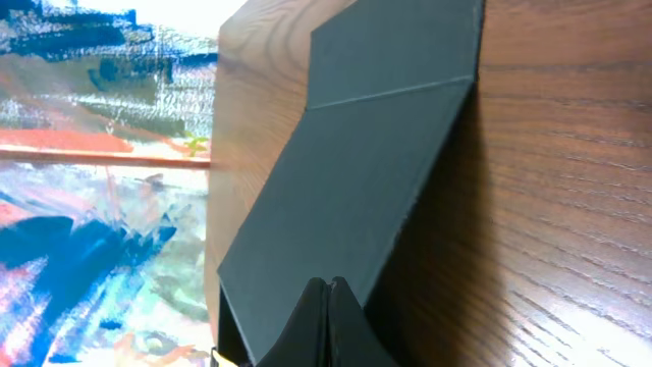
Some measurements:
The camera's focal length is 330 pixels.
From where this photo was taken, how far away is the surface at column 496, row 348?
0.141 m
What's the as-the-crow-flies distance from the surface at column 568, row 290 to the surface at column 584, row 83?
0.073 m
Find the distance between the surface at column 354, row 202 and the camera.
0.177 m
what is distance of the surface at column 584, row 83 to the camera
0.113 m
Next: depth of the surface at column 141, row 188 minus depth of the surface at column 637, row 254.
0.860 m
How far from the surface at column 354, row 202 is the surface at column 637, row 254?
0.111 m
